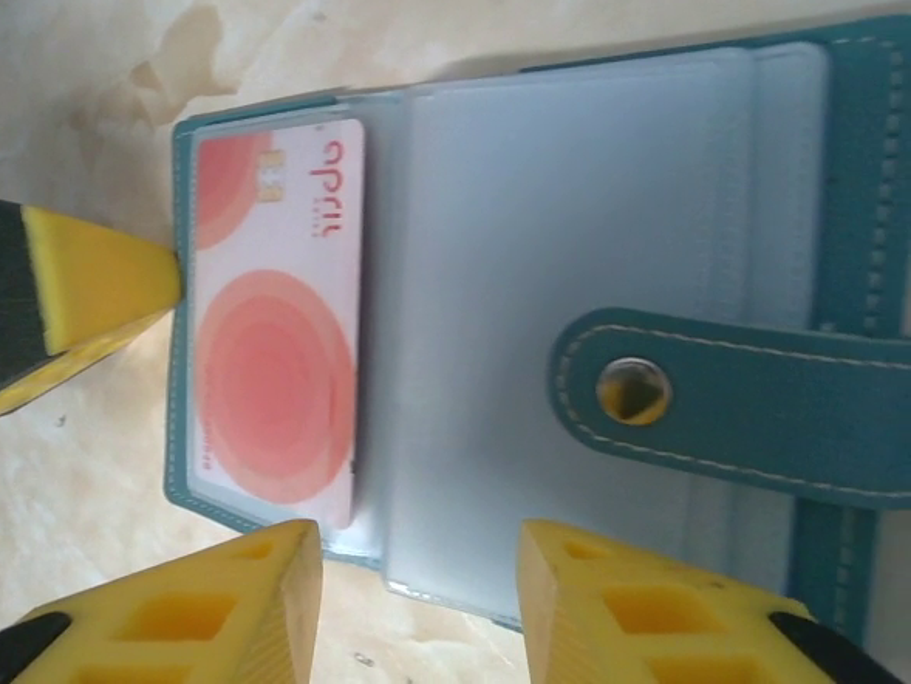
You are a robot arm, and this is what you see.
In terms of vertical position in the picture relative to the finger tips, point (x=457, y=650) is further down.
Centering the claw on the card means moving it 31 mm left and 39 mm up.
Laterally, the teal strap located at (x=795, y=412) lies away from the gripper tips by 50 mm right.
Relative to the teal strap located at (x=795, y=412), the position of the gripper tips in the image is lower.
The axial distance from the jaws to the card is 66 mm.
